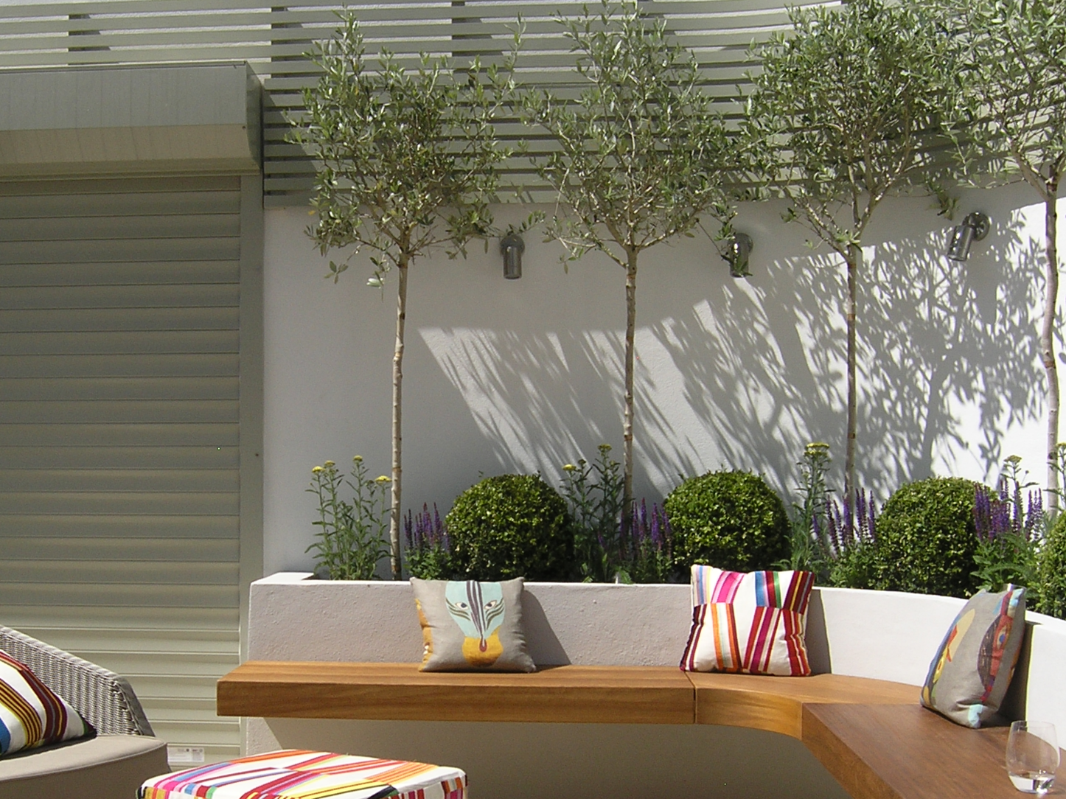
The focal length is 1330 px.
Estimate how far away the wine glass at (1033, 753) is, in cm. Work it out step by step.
Edges: (1032, 720), (1033, 793)
Actual size ≈ 15.8 cm
Size in pixels = √((1033 - 1032)² + (793 - 720)²) = 73 px
Depth = focal length × actual size / size in pixels = 1330 × 15.8 / 73 = 287.9 cm
